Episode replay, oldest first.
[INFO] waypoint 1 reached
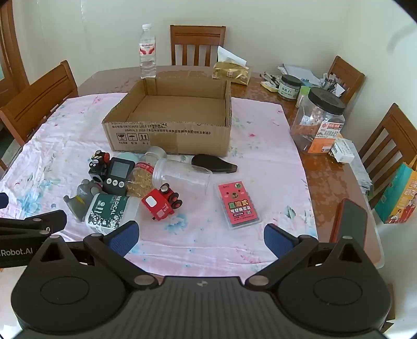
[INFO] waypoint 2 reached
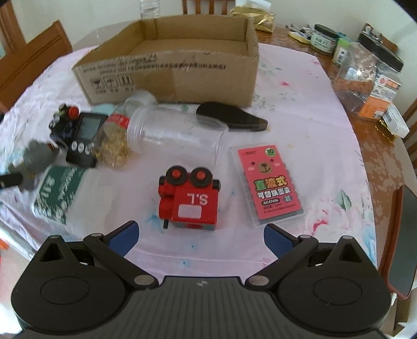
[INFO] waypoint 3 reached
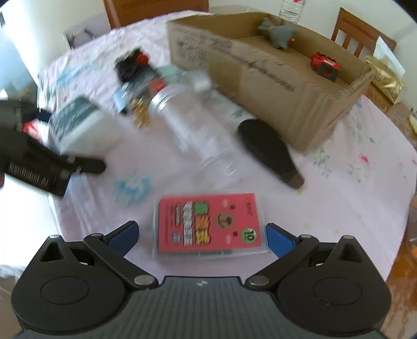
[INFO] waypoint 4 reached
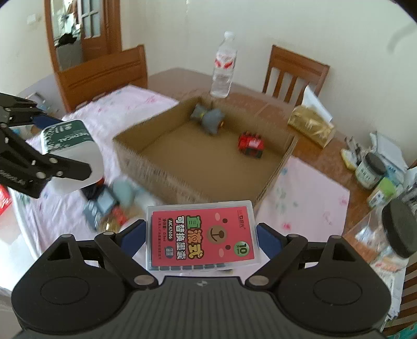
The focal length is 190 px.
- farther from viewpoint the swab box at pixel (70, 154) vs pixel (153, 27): pixel (153, 27)
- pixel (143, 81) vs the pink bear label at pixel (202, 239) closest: pink bear label at pixel (202, 239)
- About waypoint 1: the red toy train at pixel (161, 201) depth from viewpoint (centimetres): 26.4
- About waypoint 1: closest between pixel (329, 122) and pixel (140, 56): pixel (329, 122)
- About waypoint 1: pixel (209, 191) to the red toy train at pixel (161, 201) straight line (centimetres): 9.9
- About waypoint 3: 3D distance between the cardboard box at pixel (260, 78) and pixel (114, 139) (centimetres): 15.6
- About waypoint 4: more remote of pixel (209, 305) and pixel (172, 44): pixel (172, 44)
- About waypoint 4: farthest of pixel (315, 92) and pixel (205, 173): pixel (315, 92)
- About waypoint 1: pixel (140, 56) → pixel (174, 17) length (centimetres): 81.0
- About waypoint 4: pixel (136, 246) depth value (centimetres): 11.4
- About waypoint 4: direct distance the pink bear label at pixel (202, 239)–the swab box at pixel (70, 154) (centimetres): 13.6
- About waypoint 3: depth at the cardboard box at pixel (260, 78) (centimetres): 16.0
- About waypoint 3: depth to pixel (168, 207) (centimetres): 15.1
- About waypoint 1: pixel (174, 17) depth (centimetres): 99.2
